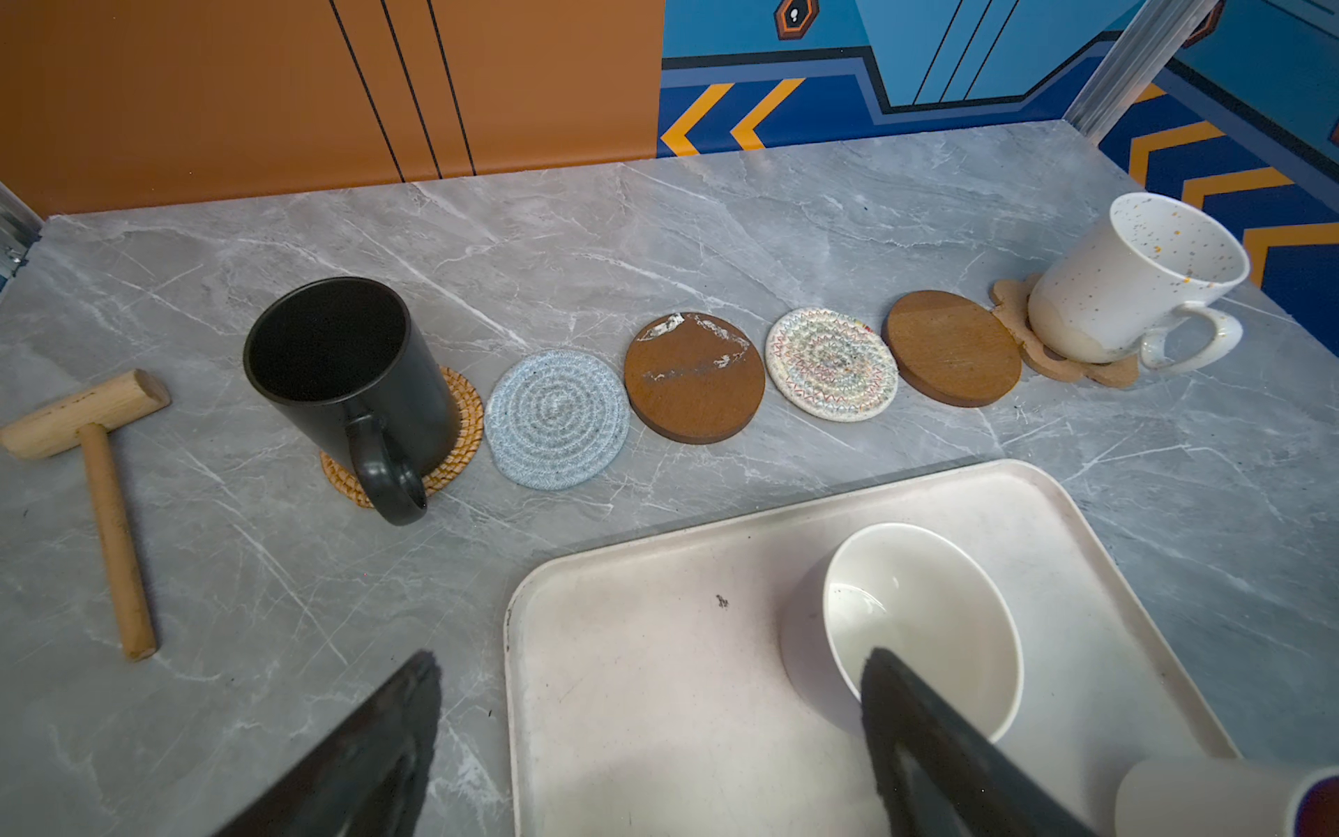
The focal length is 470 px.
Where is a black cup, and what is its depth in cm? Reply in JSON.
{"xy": [337, 358], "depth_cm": 29.7}
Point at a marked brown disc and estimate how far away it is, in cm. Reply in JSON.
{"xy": [694, 379], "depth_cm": 35.7}
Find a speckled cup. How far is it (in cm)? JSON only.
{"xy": [1137, 266], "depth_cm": 32.2}
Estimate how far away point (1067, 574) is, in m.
0.31
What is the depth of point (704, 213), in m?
0.47
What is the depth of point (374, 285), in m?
0.27
